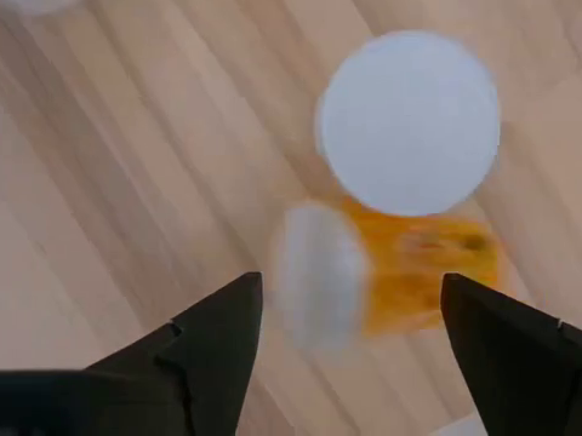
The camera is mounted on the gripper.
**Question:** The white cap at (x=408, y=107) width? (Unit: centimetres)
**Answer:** About 4.5 cm.

